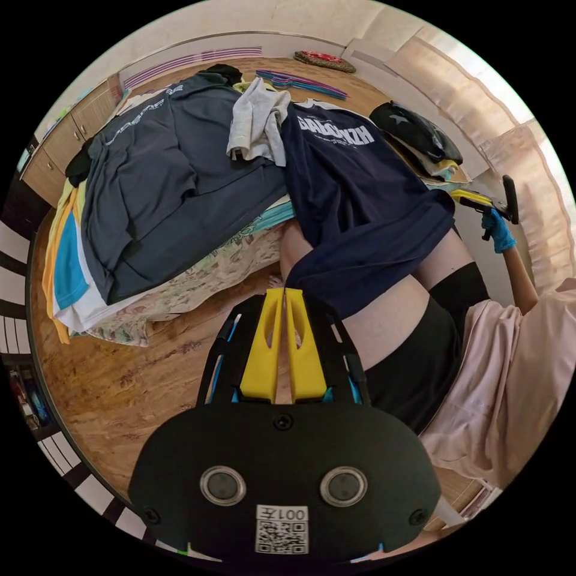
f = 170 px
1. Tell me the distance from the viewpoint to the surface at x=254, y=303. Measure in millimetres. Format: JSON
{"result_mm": 105}
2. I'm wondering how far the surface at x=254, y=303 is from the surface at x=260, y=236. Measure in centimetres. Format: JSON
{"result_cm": 25}
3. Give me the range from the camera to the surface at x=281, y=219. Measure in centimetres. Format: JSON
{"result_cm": 29}
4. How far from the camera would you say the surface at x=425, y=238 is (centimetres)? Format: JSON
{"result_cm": 29}
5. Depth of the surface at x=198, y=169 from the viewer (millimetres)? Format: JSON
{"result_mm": 221}
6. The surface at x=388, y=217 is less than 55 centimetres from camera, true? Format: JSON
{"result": true}
